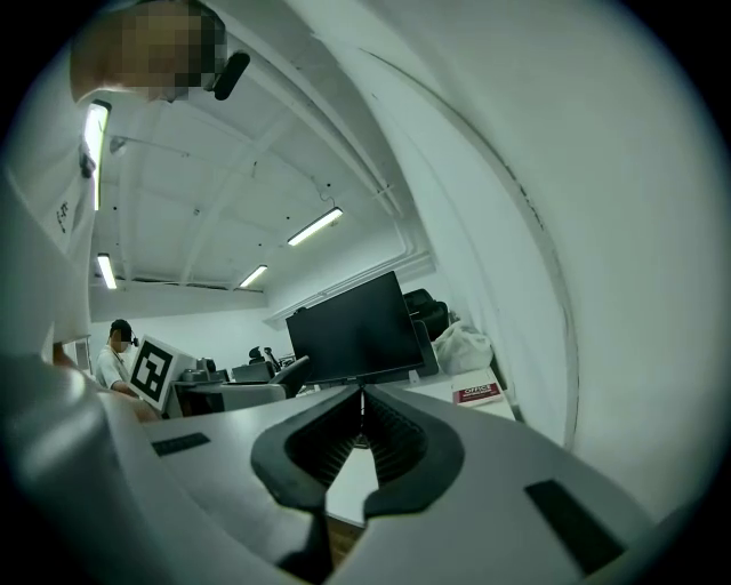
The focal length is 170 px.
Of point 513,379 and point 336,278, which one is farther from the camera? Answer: Point 336,278
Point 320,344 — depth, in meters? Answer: 0.73 metres
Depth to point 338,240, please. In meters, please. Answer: 3.70 metres
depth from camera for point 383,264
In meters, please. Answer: 3.31 metres
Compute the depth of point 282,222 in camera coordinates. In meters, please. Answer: 2.95 metres
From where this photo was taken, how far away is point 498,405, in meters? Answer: 0.33 metres
